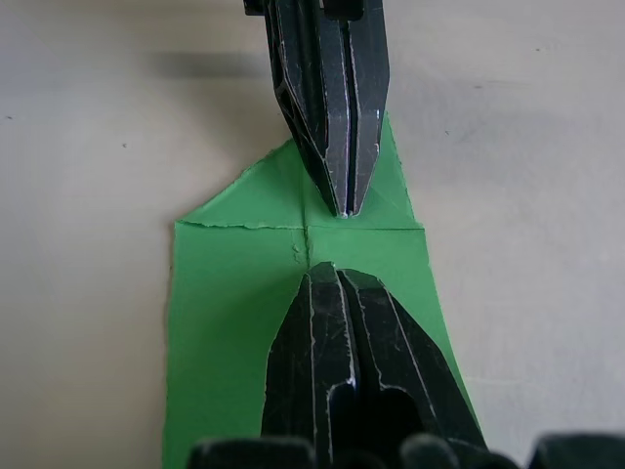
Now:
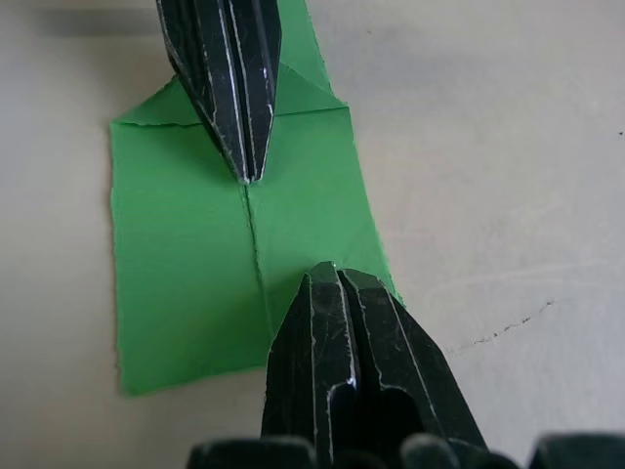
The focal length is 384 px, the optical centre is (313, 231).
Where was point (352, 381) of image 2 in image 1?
on the gripper
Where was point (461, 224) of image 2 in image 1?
[547, 371]
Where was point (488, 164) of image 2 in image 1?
[575, 298]
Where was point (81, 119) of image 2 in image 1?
[143, 214]
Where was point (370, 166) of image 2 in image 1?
[448, 293]
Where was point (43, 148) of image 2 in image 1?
[100, 245]
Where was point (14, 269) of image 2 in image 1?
[50, 393]
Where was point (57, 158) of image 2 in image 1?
[113, 259]
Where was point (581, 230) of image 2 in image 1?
out of view
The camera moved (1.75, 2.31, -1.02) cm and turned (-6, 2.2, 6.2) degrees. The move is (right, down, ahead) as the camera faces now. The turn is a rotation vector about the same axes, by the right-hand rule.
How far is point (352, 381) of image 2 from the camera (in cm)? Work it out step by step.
Same point in image 1: it moves with the camera, so can't triangulate
Depth ≈ 5.8 cm
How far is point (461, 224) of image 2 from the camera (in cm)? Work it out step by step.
Same point in image 1: (547, 371)
Lens distortion: small
Corrected for the turn = (547, 371) rotated by (6, -2.2, -6.2) degrees = (532, 301)
Shift in y = 301 − 224 = 77 px
Pixels from centre = 301 − 231 = 70 px
Depth = (focal length × move down − pixels from centre × move ahead) ÷ shift = (384 × 2.31 − 70 × (-1.02)) ÷ 77 = (887.04 − (-71.4)) ÷ 77 = 958.44 ÷ 77 = 12.4 cm
